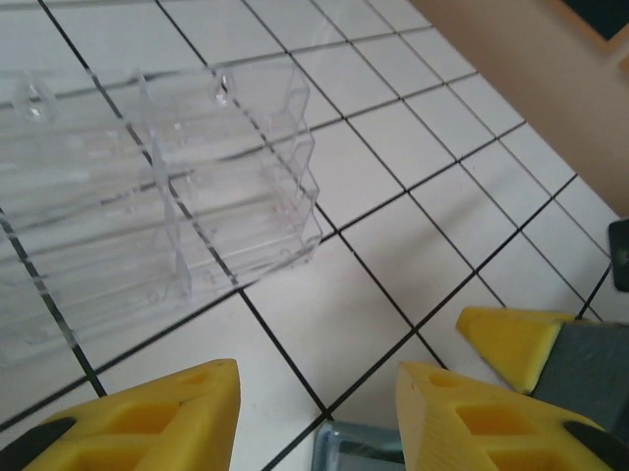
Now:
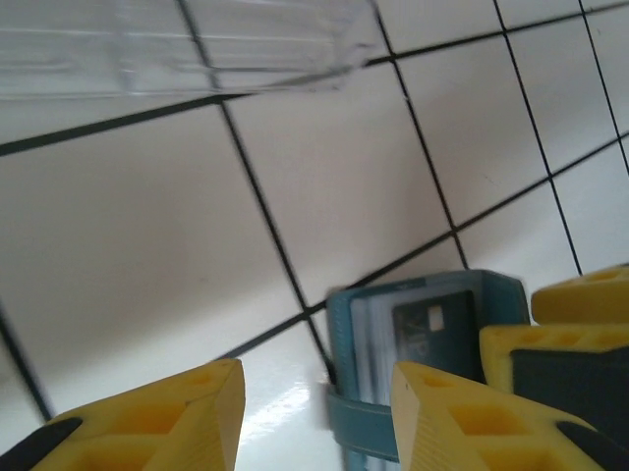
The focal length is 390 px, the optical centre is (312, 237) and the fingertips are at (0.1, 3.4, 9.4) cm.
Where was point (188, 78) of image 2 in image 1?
[219, 282]
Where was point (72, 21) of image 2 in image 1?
[153, 272]
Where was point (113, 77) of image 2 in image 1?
[178, 295]
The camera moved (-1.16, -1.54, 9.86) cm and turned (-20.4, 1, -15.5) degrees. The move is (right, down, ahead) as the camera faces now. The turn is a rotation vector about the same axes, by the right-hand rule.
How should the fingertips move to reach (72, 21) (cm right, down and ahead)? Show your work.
In image 1: (153, 272)
Lens distortion: small
Corrected for the turn = (153, 272) rotated by (20.4, -1, 15.5) degrees = (152, 83)
Shift in x = 152 − 72 = 80 px
Pixels from centre = 152 − 312 = -160 px
Depth = (focal length × move right − pixels from centre × move ahead) / shift = (390 × (-1.16) − (-160) × 9.86) / 80 = (-452.4 − (-1577.6)) / 80 = 1125.2 / 80 = 14.1 cm
Right of the camera ≈ -8.8 cm
Down from the camera ≈ -8.0 cm
Offset = (right, down, depth) − fingertips = (-8.8, -8.0, 14.1) − (0.1, 3.4, 9.4) = (-8.9, -11.4, 4.7) cm
If I closed now, would that point be between the fingertips? no
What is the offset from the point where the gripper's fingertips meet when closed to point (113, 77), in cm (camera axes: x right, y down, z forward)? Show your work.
In image 1: (178, 295)
Lens distortion: small
Corrected for the turn = (178, 295) rotated by (20.4, -1, 15.5) degrees = (175, 115)
Shift in x = 175 − 113 = 62 px
Pixels from centre = 175 − 312 = -137 px
Depth = (focal length × move right − pixels from centre × move ahead) / shift = (390 × (-1.16) − (-137) × 9.86) / 62 = (-452.4 − (-1350.82)) / 62 = 898.42 / 62 = 14.5 cm
Right of the camera ≈ -7.5 cm
Down from the camera ≈ -6.1 cm
Offset = (right, down, depth) − fingertips = (-7.5, -6.1, 14.5) − (0.1, 3.4, 9.4) = (-7.6, -9.5, 5.1) cm
If I closed now, would that point be between the fingertips? no
